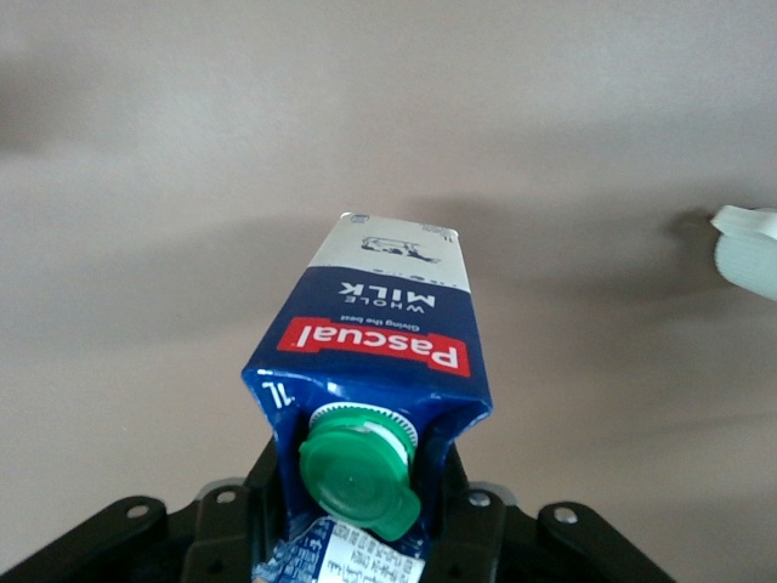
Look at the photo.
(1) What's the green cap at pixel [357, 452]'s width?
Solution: about 2.9 cm
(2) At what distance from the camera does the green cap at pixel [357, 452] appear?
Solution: about 11.7 cm
